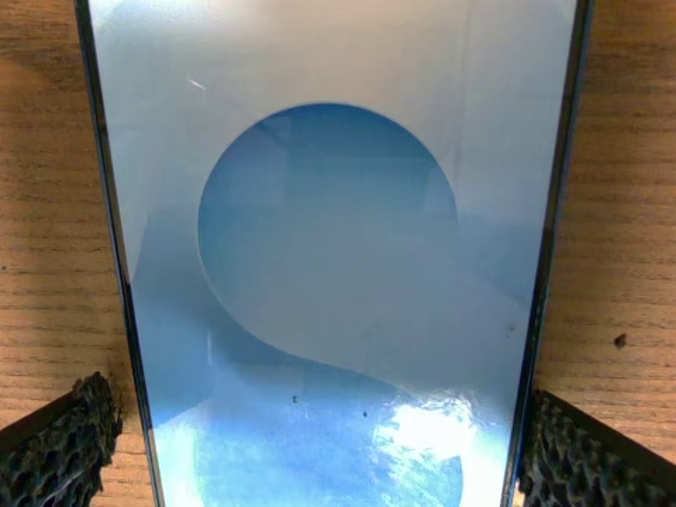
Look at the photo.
How far above or below the gripper's pointing line is the phone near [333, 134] in the wrist camera image? A rough figure will do.
up by 6 centimeters

Depth reading at the phone? A rough figure will do.
about 7 centimeters

